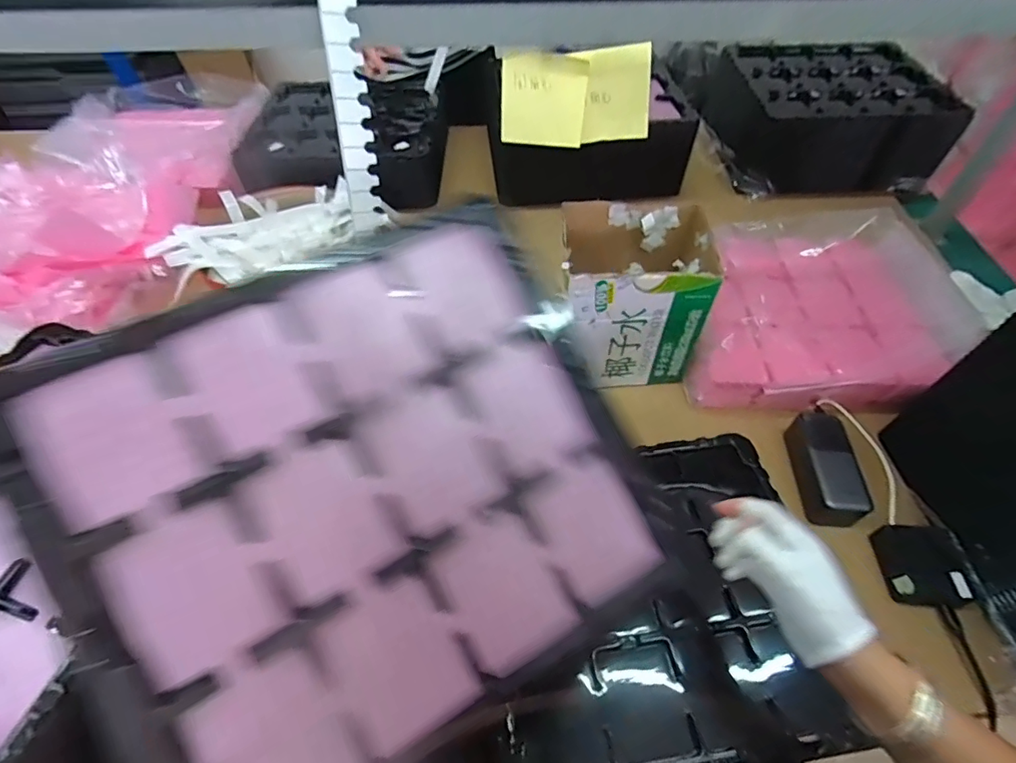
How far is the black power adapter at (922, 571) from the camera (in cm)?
54.9
